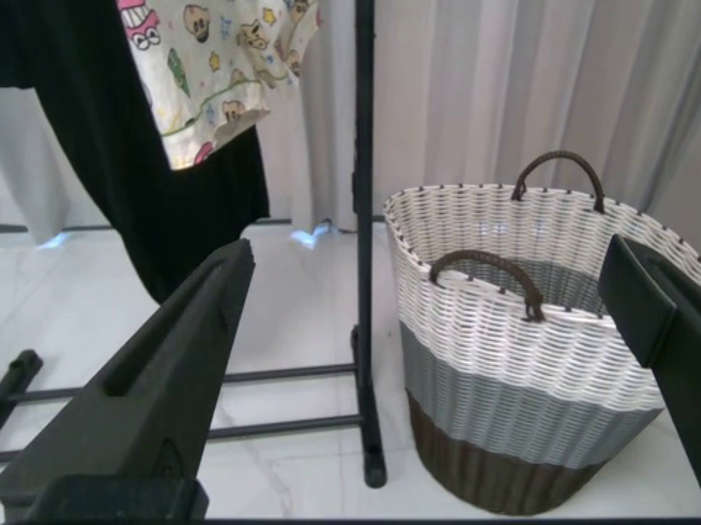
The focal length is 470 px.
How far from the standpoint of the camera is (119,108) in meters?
0.570

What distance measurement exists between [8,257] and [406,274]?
4.298 feet

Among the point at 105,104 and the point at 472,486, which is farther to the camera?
the point at 472,486

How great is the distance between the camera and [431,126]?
1460mm

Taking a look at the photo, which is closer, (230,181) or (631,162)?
(230,181)

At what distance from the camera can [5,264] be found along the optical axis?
55.01 inches

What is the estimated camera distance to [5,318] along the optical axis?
3.999ft

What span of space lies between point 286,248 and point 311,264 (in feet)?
0.370

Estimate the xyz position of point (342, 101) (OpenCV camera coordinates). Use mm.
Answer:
(-21, -454, 1330)

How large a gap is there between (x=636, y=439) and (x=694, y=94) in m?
1.131

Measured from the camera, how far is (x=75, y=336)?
1169 mm

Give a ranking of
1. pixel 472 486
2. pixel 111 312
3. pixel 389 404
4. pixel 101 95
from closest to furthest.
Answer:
pixel 101 95, pixel 472 486, pixel 389 404, pixel 111 312

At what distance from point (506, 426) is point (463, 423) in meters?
0.064

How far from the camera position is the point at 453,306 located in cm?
59.0

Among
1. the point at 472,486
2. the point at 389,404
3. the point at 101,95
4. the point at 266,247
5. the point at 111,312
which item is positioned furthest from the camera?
the point at 266,247

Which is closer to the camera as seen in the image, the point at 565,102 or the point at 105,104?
the point at 105,104

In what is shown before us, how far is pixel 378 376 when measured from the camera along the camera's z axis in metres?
1.052

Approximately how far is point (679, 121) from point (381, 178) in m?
0.994

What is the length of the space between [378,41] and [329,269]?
65.9 cm

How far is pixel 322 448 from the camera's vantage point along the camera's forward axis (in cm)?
90.1

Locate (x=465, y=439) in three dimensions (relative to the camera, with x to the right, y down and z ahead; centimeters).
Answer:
(17.7, 27.3, 71.0)

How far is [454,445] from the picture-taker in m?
0.731

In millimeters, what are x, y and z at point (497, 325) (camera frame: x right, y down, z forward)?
(183, 79, 573)
